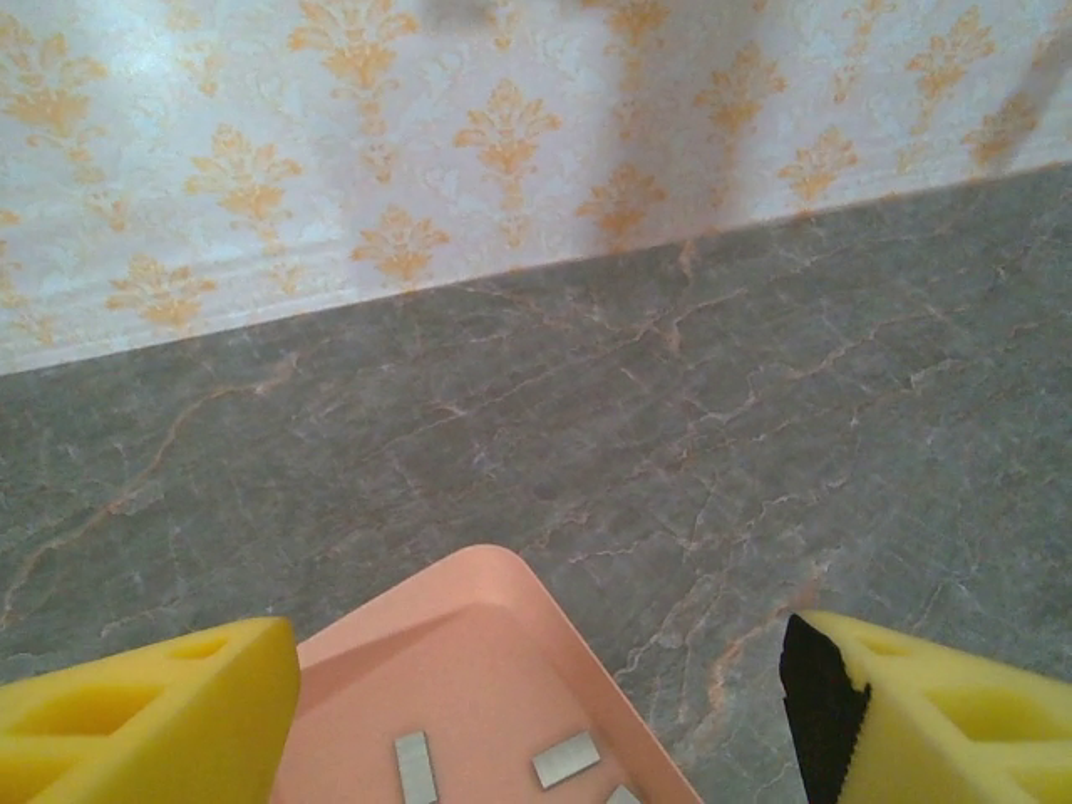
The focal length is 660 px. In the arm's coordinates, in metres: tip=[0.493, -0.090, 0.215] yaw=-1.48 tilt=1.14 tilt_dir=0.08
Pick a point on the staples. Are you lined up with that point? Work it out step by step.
Staples: pixel (566, 756)
Going straight down, the gripper lands: below the image
Error right in the image ≈ 0.012 m
Error up in the image ≈ 0.024 m
Image right, in the arm's axes = (cos(yaw), sin(yaw)) = (cos(-1.48), sin(-1.48)) = (0.091, -0.996)
Image up, in the arm's axes = (-sin(yaw), cos(yaw)) = (0.996, 0.091)
Move = error right × image right + error up × image up = 0.012 × (0.091, -0.996) + 0.024 × (0.996, 0.091) = (0.025, -0.010) m
Goal = tip + move = (0.493, -0.090) + (0.025, -0.010) = (0.518, -0.100) m
Distance to move = √(0.025² + (-0.010)²) = 0.027 m
Lined up (within 0.02 m)? 0.027 ≥ 0.02, so no
